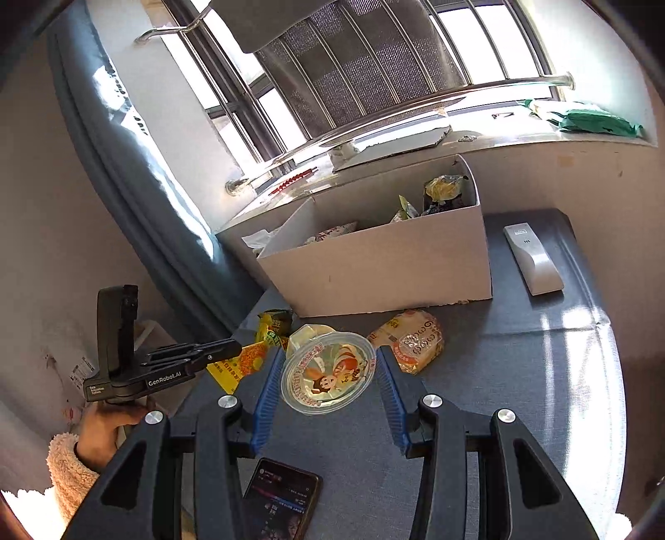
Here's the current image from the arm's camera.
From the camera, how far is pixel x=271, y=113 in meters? Roughly 0.893 meters from the viewpoint.
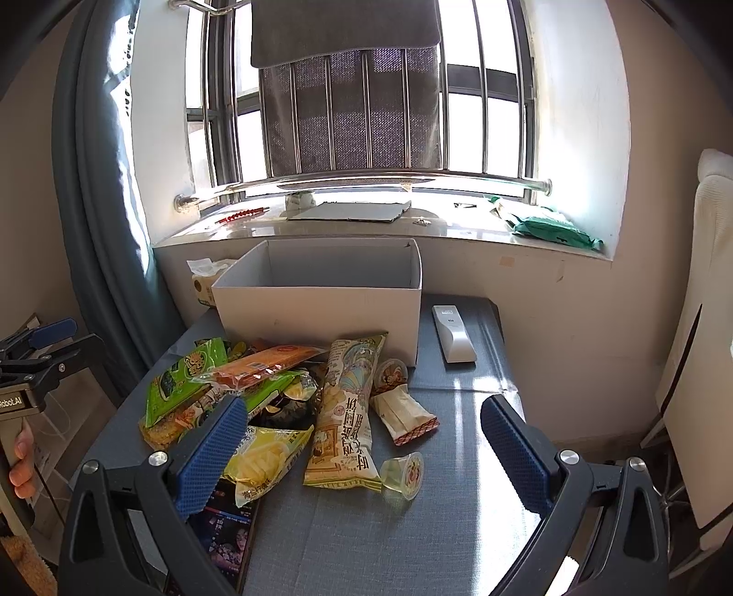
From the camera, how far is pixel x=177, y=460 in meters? Roughly 0.063 meters from the viewpoint.
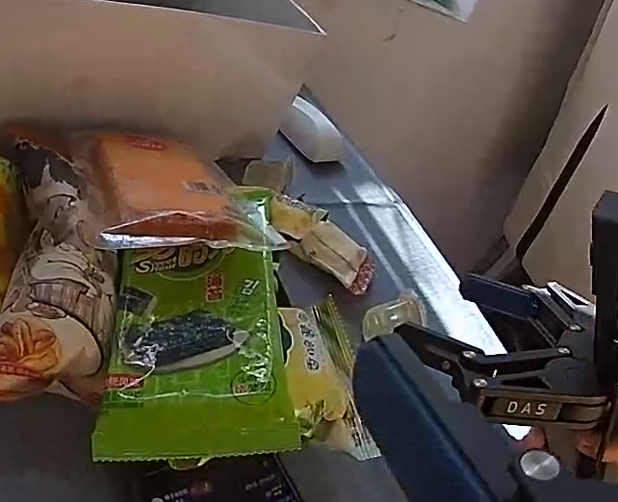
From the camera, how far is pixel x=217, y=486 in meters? Roughly 0.252 meters from the viewpoint.
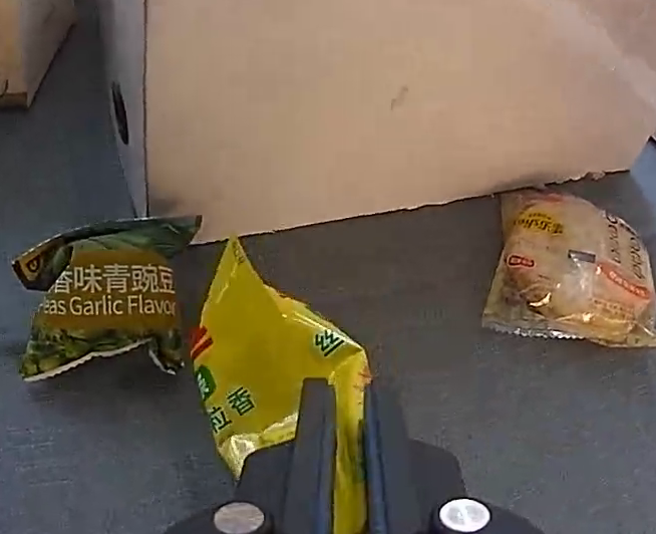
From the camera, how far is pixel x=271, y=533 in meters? Roughly 0.079 meters from the viewpoint.
